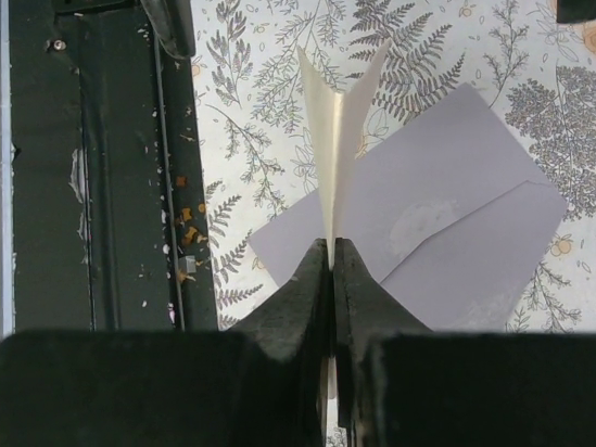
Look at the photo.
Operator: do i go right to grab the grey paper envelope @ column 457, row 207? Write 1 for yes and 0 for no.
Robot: 1
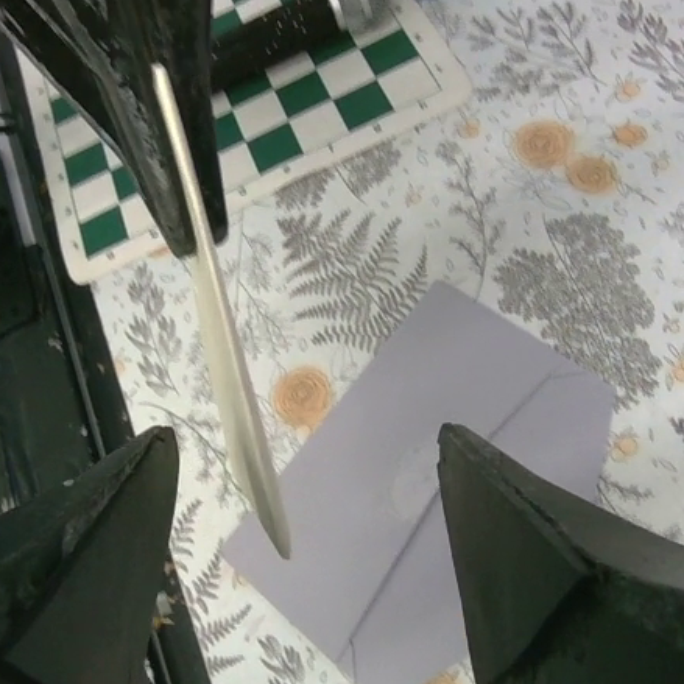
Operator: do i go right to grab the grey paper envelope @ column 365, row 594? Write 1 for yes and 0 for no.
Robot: 1
